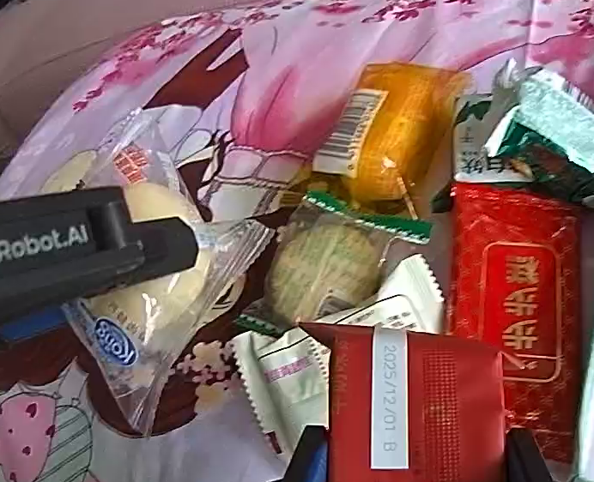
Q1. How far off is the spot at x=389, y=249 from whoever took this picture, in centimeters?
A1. 22.8 centimeters

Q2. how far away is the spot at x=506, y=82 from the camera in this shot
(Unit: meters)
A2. 0.232 meters

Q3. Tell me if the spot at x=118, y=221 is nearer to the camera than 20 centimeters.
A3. Yes

